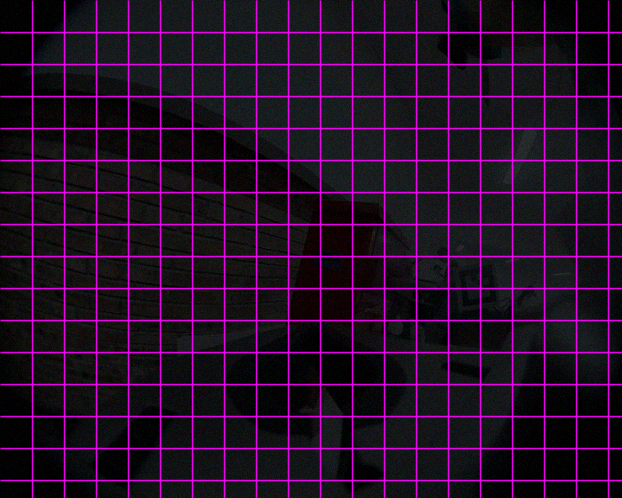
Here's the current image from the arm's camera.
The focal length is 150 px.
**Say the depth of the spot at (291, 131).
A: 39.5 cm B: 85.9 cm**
A

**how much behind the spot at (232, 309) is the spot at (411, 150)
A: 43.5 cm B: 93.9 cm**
B

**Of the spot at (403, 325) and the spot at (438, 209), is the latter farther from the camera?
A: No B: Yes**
B

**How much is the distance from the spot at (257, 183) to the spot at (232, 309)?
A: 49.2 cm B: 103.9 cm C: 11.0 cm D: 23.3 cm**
A

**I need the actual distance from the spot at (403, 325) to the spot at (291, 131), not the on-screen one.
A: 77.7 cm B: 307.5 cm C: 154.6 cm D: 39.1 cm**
C

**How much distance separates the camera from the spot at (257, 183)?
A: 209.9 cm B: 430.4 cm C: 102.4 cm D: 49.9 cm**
D

